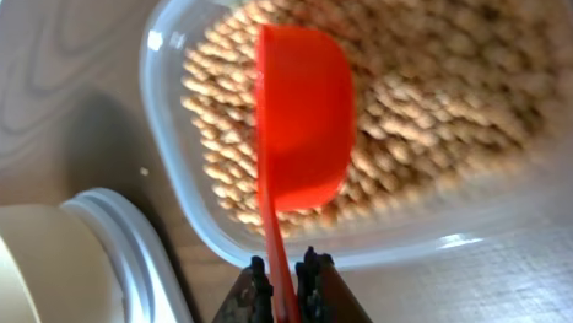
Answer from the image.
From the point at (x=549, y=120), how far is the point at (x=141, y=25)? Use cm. 26.2 cm.
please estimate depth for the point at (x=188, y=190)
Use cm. 17.5 cm.
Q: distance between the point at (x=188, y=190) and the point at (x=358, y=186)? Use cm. 7.4 cm.
